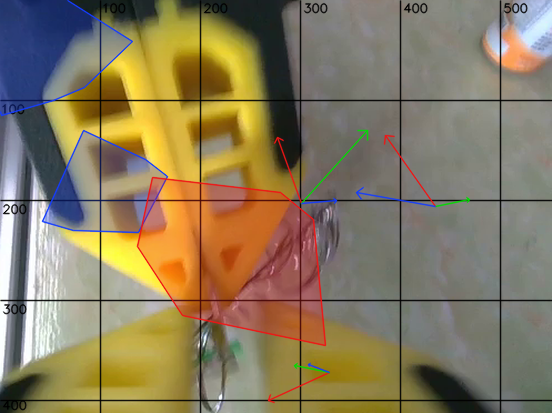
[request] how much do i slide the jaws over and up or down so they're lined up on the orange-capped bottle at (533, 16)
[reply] Right by 23.1 centimetres, then up by 3.3 centimetres.
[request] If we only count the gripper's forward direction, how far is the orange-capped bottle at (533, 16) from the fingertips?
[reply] Around 26.2 centimetres.
